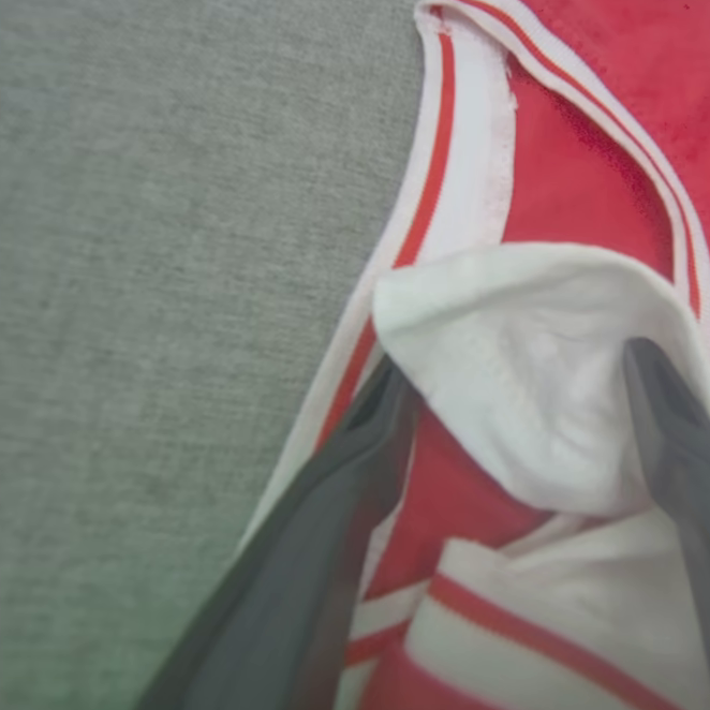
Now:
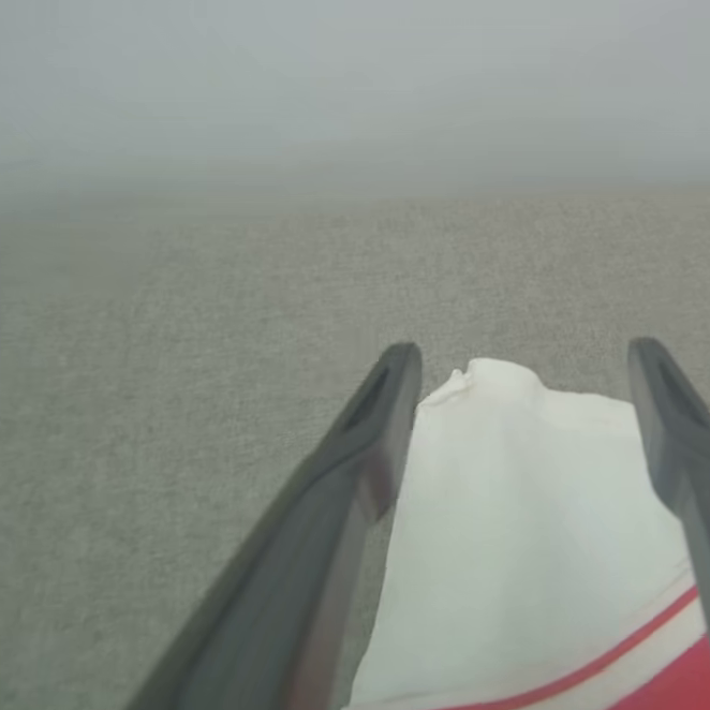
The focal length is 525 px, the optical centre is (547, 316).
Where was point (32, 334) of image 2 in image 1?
out of view
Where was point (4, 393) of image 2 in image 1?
out of view
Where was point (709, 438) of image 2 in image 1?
on the gripper
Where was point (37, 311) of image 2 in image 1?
out of view
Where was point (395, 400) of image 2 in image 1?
on the gripper
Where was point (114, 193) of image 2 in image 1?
out of view
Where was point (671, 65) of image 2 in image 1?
out of view
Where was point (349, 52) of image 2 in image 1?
out of view
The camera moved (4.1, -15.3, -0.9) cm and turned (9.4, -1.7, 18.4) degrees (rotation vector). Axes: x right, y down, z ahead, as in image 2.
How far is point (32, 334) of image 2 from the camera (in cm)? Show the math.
In image 1: out of view, so can't triangulate
Depth by eye ~ 23.1 cm
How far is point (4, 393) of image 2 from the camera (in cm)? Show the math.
In image 1: out of view, so can't triangulate
Depth by eye ~ 21.0 cm
